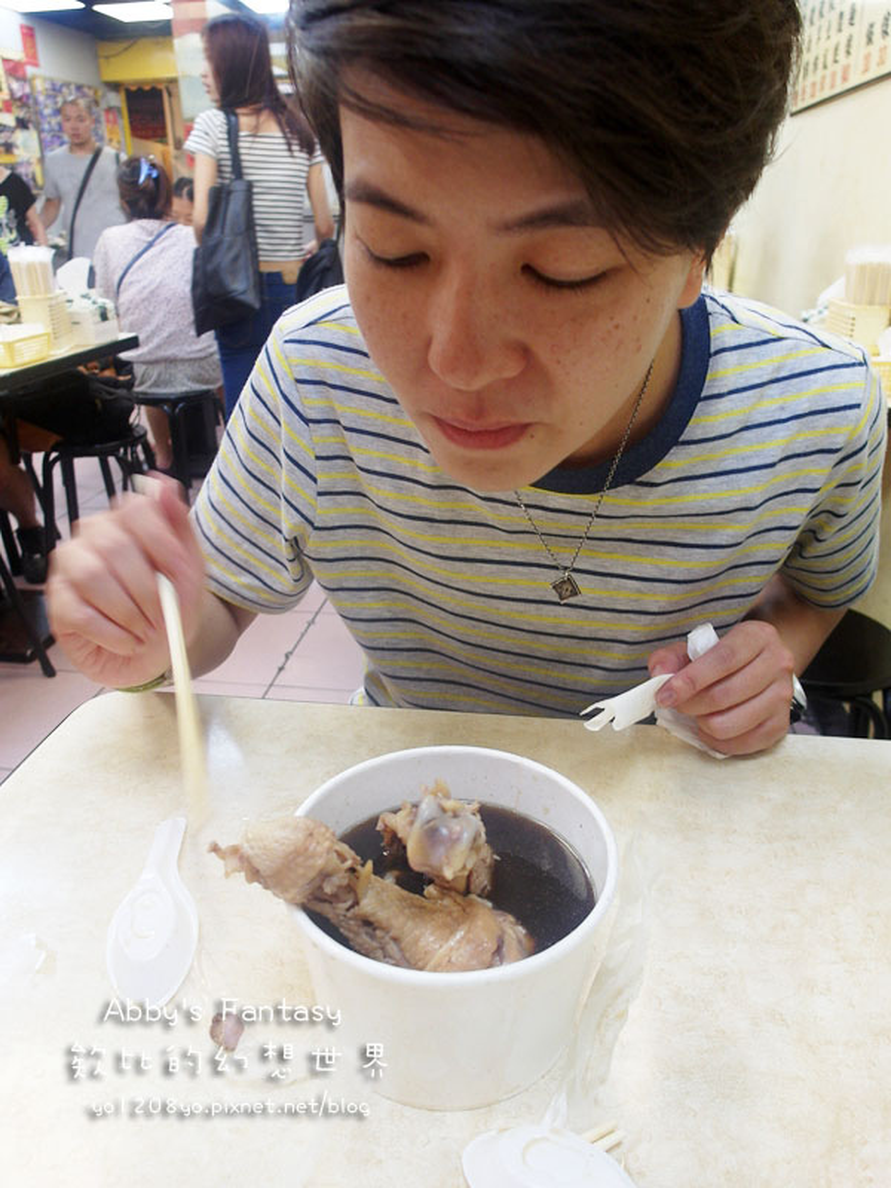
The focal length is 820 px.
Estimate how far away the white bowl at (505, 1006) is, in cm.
37.4
